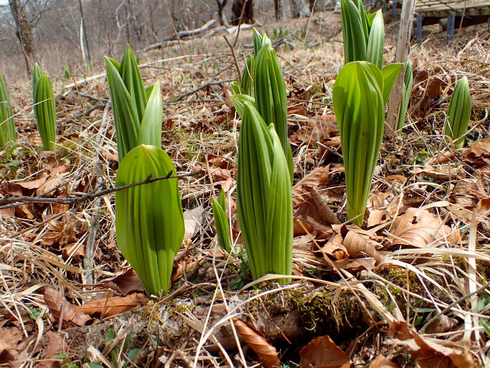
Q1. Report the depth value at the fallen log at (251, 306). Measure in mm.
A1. Somewhere near 513 millimetres.

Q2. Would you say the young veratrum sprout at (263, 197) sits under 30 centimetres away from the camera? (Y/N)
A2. N

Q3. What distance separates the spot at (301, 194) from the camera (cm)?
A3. The camera is 68.3 centimetres from the spot at (301, 194).

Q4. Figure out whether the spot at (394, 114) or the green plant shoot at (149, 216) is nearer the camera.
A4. The nearer one is the green plant shoot at (149, 216).

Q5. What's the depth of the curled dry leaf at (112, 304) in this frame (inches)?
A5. Its depth is about 21.3 inches.

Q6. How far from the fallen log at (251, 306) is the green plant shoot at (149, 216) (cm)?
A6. ~14.3 centimetres

